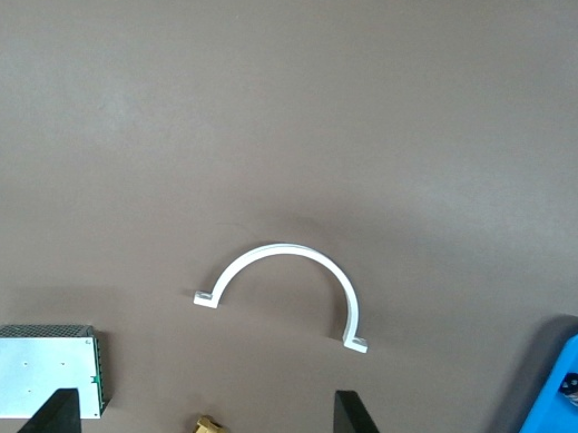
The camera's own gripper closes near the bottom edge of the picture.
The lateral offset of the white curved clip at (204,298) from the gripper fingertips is 0.9 inches left.
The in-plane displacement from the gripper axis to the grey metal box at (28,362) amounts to 8.5 inches left and 3.4 inches down.
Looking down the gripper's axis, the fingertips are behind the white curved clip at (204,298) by 11.9 inches.
